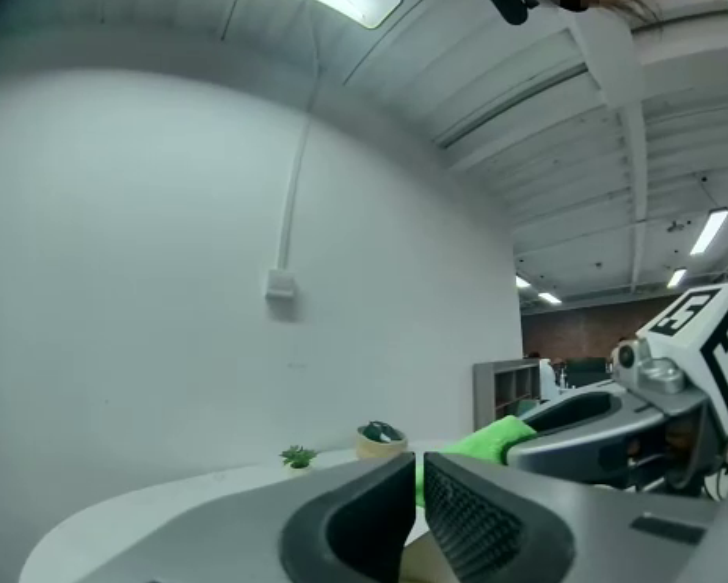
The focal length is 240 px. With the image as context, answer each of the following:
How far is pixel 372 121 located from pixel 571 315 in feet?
16.664

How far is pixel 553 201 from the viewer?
6.215ft

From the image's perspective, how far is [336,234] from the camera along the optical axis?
3.238 feet

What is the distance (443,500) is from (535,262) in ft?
13.729

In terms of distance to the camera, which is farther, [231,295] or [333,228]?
[333,228]

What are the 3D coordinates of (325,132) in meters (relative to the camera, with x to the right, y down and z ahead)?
(-0.205, -0.762, 1.074)

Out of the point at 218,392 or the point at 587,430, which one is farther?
the point at 218,392

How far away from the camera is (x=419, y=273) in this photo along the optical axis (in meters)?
1.198

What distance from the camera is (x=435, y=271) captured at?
126.9 cm

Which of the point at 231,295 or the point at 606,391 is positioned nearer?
the point at 606,391

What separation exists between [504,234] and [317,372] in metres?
2.007

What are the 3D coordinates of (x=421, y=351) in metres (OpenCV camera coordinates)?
(0.272, 0.290, 1.084)

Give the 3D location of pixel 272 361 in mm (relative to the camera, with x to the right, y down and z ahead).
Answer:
(-305, 218, 746)

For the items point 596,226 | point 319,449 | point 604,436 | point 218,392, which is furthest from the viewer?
point 596,226

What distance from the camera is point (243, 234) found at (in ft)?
2.613

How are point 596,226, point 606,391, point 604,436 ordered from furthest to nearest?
point 596,226
point 606,391
point 604,436

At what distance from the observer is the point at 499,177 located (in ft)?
5.993

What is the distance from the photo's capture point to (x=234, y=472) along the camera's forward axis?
55.8 centimetres

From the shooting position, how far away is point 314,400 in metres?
0.777

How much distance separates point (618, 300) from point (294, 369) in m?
5.756

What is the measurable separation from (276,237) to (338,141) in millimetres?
609

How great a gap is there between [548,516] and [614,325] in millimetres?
5710

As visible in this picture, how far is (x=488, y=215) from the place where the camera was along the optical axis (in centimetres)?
182.2
